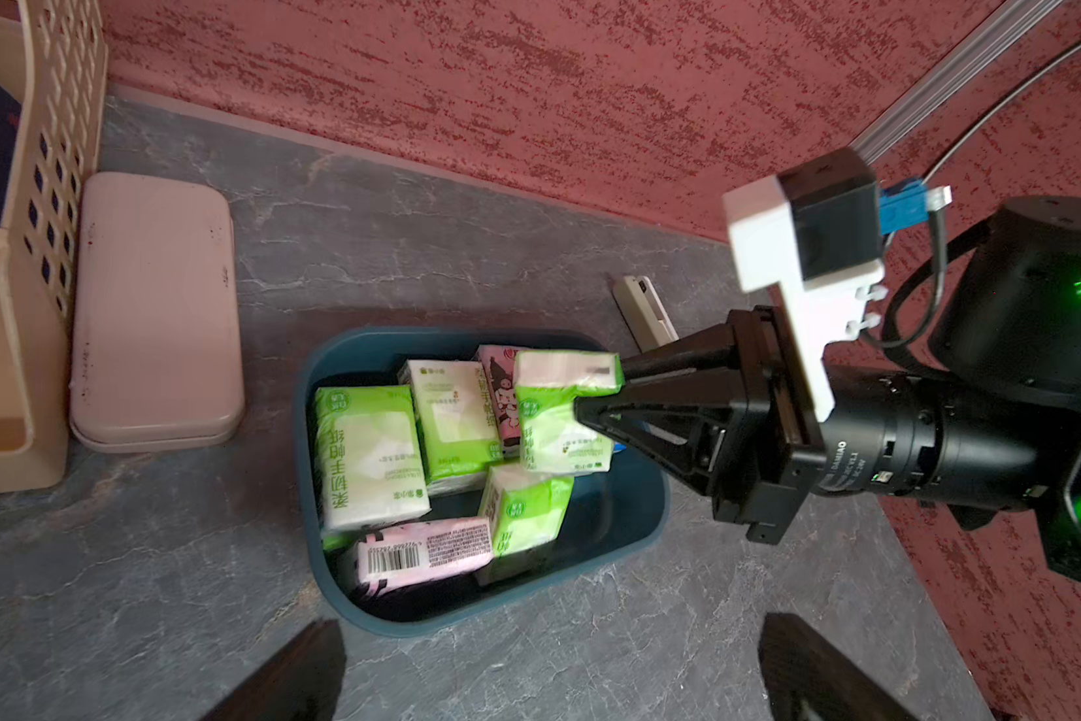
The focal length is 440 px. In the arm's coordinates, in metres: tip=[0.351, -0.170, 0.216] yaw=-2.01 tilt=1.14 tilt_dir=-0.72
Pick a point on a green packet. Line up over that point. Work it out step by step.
Green packet: at (555, 377)
Going straight down, the gripper lands at: (365, 680)
Gap right in the image ≈ 0.038 m
Gap up in the image ≈ 0.115 m
Image right, in the arm's axes = (cos(yaw), sin(yaw)) = (cos(-2.01), sin(-2.01)) = (-0.425, -0.905)
Image up, in the arm's axes = (-sin(yaw), cos(yaw)) = (0.905, -0.425)
Move = gap right × image right + gap up × image up = 0.038 × (-0.425, -0.905) + 0.115 × (0.905, -0.425) = (0.088, -0.083) m
Goal = tip + move = (0.351, -0.170) + (0.088, -0.083) = (0.439, -0.253) m
Distance to move = √(0.088² + (-0.083)²) = 0.121 m
Lined up already (within 0.02 m)? 0.121 ≥ 0.02, so no
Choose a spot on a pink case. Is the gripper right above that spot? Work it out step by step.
Pink case: at (155, 361)
Going straight down, the gripper lands at: (365, 680)
Gap right in the image ≈ -0.142 m
Gap up in the image ≈ 0.132 m
Image right, in the arm's axes = (cos(yaw), sin(yaw)) = (cos(-2.01), sin(-2.01)) = (-0.425, -0.905)
Image up, in the arm's axes = (-sin(yaw), cos(yaw)) = (0.905, -0.425)
Move = gap right × image right + gap up × image up = -0.142 × (-0.425, -0.905) + 0.132 × (0.905, -0.425) = (0.180, 0.072) m
Goal = tip + move = (0.351, -0.170) + (0.180, 0.072) = (0.531, -0.098) m
Distance to move = √(0.180² + 0.072²) = 0.194 m
Lined up (within 0.02 m)? 0.194 ≥ 0.02, so no
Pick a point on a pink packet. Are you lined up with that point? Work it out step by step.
Pink packet: at (408, 553)
Going straight down, the gripper lands at: (365, 680)
Gap right in the image ≈ -0.001 m
Gap up in the image ≈ 0.051 m
Image right, in the arm's axes = (cos(yaw), sin(yaw)) = (cos(-2.01), sin(-2.01)) = (-0.425, -0.905)
Image up, in the arm's axes = (-sin(yaw), cos(yaw)) = (0.905, -0.425)
Move = gap right × image right + gap up × image up = -0.001 × (-0.425, -0.905) + 0.051 × (0.905, -0.425) = (0.047, -0.021) m
Goal = tip + move = (0.351, -0.170) + (0.047, -0.021) = (0.398, -0.191) m
Distance to move = √(0.047² + (-0.021)²) = 0.051 m
Lined up (within 0.02 m)? 0.051 ≥ 0.02, so no
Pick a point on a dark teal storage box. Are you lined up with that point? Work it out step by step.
Dark teal storage box: at (617, 510)
Going straight down, the gripper lands at: (365, 680)
Gap right in the image ≈ 0.172 m
Gap up in the image ≈ 0.114 m
Image right, in the arm's axes = (cos(yaw), sin(yaw)) = (cos(-2.01), sin(-2.01)) = (-0.425, -0.905)
Image up, in the arm's axes = (-sin(yaw), cos(yaw)) = (0.905, -0.425)
Move = gap right × image right + gap up × image up = 0.172 × (-0.425, -0.905) + 0.114 × (0.905, -0.425) = (0.030, -0.204) m
Goal = tip + move = (0.351, -0.170) + (0.030, -0.204) = (0.381, -0.374) m
Distance to move = √(0.030² + (-0.204)²) = 0.206 m
Lined up (within 0.02 m)? 0.206 ≥ 0.02, so no
